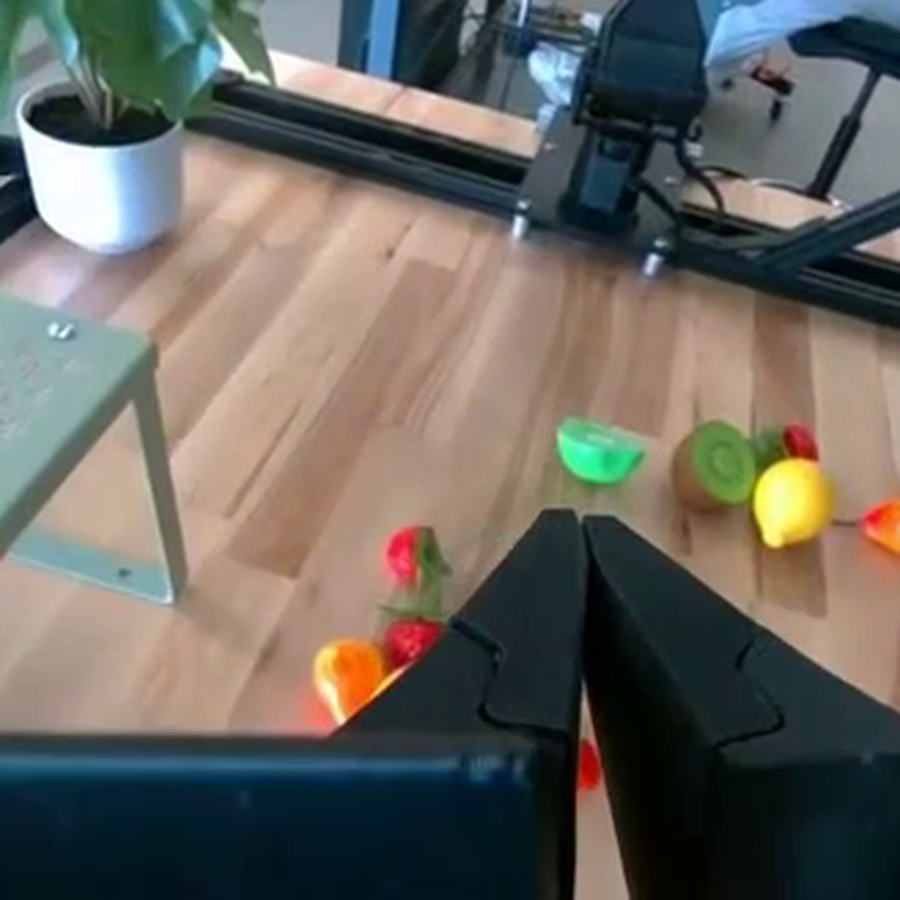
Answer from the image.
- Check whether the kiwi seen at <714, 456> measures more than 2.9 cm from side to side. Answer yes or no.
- yes
